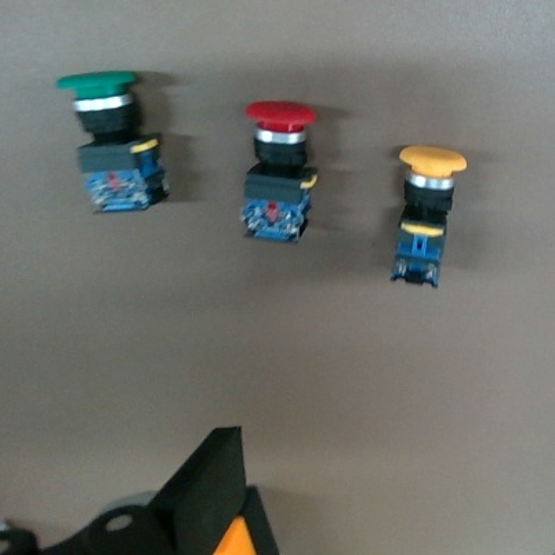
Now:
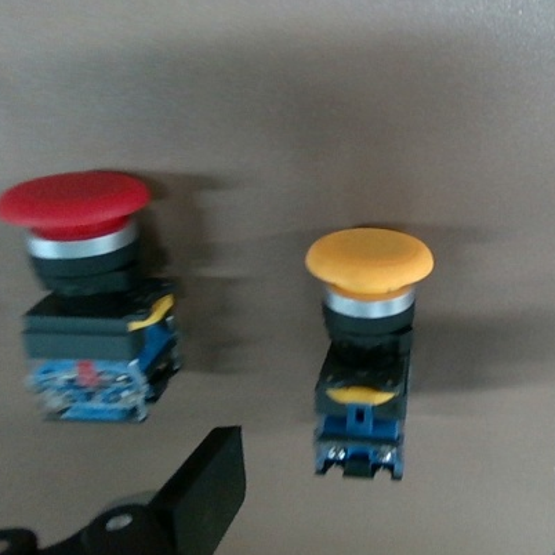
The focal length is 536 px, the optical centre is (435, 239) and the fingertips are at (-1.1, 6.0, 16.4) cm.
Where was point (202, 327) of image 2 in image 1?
[325, 200]
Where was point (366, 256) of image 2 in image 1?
[431, 154]
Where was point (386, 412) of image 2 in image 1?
[434, 244]
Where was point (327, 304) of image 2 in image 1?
[407, 179]
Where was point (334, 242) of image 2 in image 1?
[413, 148]
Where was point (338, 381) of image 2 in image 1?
[410, 221]
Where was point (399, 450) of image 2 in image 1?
[438, 271]
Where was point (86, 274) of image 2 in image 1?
[283, 152]
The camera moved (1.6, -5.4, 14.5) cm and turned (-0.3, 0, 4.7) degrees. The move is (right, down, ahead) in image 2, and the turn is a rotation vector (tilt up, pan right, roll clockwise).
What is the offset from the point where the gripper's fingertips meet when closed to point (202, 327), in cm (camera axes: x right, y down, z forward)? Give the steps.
In image 1: (325, 200)
Lens distortion: small
Without the rotation = (325, 200) rotated by (0.3, 0, -4.7) degrees = (322, 206)
Shift in y = 206 - 327 = -121 px
Pixels from centre = 206 - 239 = -33 px
Depth = (focal length × move down - pixels from centre × move ahead) / shift = (536 × (-5.4) - (-33) × 14.5) / (-121) = (-2894.4 - (-478.5)) / (-121) = -2415.9 / (-121) = 20.0 cm
Right of the camera = (x - centre x) × depth / focal length = (202 - 435) × 20.0 / 536 = -8.7 cm
Down from the camera = (y - centre y) × depth / focal length = (327 - 239) × 20.0 / 536 = 3.3 cm
Offset = (right, down, depth) - fingertips = (-8.7, 3.3, 20.0) - (-1.1, 6.0, 16.4) = (-7.6, -2.7, 3.6) cm
Between the fingers? no
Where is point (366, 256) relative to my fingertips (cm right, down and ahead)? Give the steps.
In image 1: (431, 154)
Lens distortion: small
Without the rotation = (431, 154) rotated by (0.3, 0, -4.7) degrees = (424, 152)
Shift in y = 152 - 256 = -104 px
Pixels from centre = 152 - 239 = -87 px
Depth = (focal length × move down - pixels from centre × move ahead) / shift = (536 × (-5.4) - (-87) × 14.5) / (-104) = (-2894.4 - (-1261.5)) / (-104) = -1632.9 / (-104) = 15.7 cm
Right of the camera = (x - centre x) × depth / focal length = (366 - 435) × 15.7 / 536 = -2.0 cm
Down from the camera = (y - centre y) × depth / focal length = (256 - 239) × 15.7 / 536 = 0.5 cm
Offset = (right, down, depth) - fingertips = (-2.0, 0.5, 15.7) - (-1.1, 6.0, 16.4) = (-0.9, -5.5, -0.7) cm
Between the fingers? no
